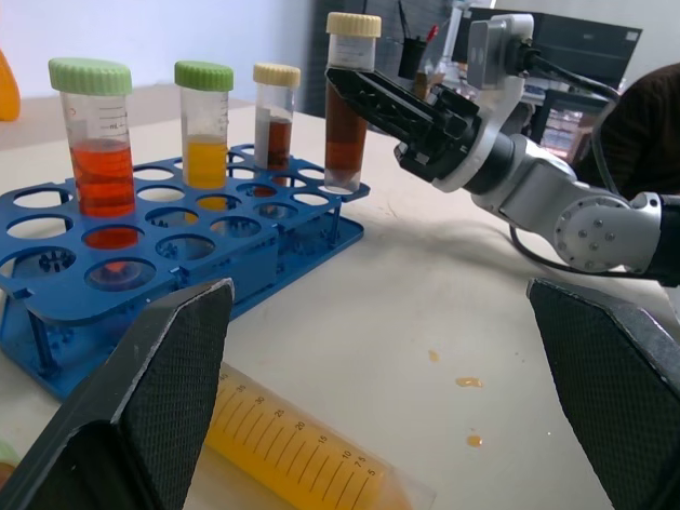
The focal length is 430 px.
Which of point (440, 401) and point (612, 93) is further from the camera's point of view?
point (612, 93)

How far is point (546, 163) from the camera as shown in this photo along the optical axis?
0.969 ft

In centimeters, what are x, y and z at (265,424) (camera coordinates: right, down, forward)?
(-2.7, 6.2, 15.5)

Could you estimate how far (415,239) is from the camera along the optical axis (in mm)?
362

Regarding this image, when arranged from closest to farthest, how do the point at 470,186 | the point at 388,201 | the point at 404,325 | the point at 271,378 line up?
the point at 271,378 → the point at 404,325 → the point at 470,186 → the point at 388,201

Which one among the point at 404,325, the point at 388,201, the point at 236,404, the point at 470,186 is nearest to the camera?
the point at 236,404

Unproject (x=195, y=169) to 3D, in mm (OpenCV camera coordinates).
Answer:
(-94, -56, 277)

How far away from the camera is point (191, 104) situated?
0.26m

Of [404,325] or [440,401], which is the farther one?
[404,325]

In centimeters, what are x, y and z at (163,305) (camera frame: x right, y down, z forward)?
(-3.2, 0.9, 7.6)

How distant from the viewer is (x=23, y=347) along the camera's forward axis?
0.619 ft

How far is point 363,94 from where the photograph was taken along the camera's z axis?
271 mm

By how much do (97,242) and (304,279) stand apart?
124 millimetres

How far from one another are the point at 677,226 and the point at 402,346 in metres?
0.20

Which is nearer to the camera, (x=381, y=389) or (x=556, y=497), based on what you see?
(x=556, y=497)

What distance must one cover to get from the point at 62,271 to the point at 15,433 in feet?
0.21

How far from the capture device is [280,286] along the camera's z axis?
268 mm

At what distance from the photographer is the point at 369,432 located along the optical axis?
18.1 cm

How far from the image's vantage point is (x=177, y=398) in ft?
0.23

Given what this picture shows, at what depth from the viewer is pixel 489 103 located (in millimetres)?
280

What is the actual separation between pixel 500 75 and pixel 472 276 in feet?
0.46

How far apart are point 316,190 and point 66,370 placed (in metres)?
0.19

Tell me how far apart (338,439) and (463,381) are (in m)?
0.09
